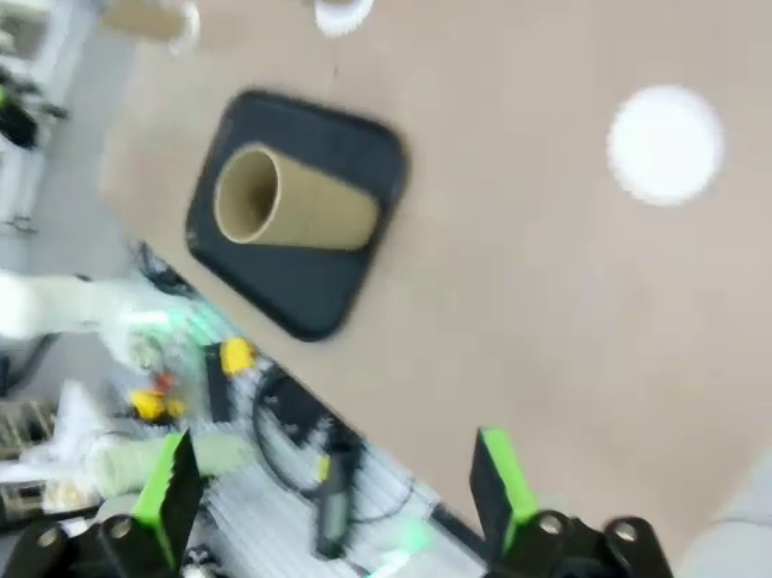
the cup at <340, 212> real width = 76 mm
the cup at <340, 212> ↔ the black tray at <305, 289> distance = 144 mm
the black tray at <305, 289> camera depth = 602 mm
